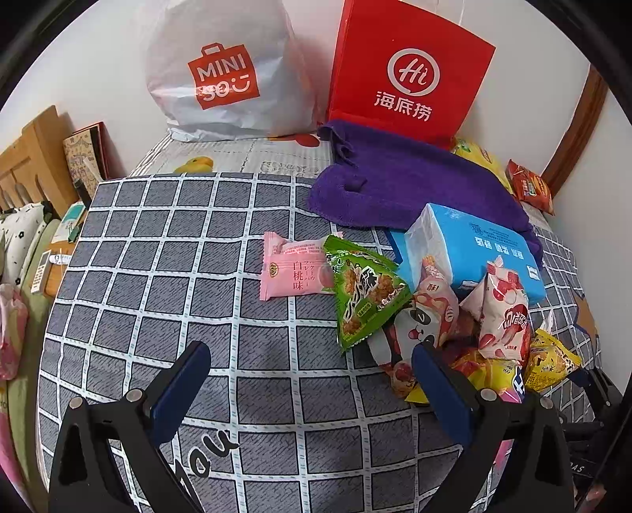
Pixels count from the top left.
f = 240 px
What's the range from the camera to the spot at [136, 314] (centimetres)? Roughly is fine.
16cm.
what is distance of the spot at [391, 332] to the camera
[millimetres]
144mm.
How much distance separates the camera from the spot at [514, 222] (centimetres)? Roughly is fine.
29cm.
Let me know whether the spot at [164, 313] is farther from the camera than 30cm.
No.
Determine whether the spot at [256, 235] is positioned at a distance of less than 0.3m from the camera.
Yes.
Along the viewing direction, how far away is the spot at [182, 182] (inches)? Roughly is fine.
9in.
